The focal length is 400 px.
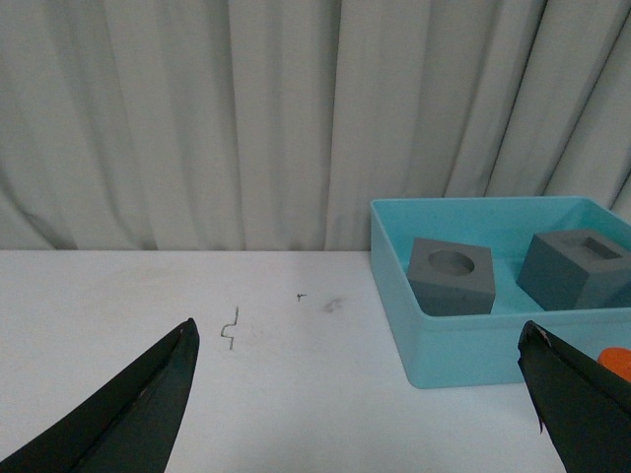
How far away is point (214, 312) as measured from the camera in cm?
49.2

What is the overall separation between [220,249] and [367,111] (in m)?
0.302

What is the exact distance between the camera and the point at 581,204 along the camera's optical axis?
55.4 centimetres

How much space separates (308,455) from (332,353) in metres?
0.119

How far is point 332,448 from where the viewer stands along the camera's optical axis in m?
0.344

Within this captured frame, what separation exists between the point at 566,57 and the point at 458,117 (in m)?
0.131

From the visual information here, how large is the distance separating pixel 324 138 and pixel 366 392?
12.16 inches

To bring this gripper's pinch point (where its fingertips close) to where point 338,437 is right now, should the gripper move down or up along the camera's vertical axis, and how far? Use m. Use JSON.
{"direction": "down", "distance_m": 0.154}

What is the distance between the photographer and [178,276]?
1.817 feet

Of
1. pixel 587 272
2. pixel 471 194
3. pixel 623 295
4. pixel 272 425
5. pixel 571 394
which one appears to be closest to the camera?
pixel 571 394

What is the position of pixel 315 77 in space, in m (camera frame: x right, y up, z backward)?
(0.000, 0.195, -0.463)

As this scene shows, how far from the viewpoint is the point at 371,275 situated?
55.9 centimetres

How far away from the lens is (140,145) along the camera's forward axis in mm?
493

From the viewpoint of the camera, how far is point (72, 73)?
450 mm

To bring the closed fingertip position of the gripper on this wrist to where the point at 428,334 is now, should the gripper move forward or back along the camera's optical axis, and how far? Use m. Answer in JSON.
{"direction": "forward", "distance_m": 0.246}

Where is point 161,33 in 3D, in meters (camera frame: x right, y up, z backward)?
(-0.168, 0.227, -0.426)

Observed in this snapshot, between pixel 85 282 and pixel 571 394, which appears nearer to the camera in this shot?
pixel 571 394

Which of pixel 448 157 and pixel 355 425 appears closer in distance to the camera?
pixel 355 425

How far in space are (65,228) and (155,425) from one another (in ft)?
2.042

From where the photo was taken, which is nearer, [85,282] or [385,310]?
[385,310]

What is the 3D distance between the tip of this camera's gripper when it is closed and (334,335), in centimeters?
37.1

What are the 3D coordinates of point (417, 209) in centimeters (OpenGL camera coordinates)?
(14.1, 4.5, -54.0)

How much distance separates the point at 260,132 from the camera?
49.2 cm

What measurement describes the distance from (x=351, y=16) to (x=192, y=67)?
7.42 inches

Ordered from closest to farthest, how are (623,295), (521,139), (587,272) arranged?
(587,272)
(623,295)
(521,139)

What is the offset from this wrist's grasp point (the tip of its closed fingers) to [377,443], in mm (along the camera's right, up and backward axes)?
(46, -158, -246)

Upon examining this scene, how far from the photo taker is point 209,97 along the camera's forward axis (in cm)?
47.5
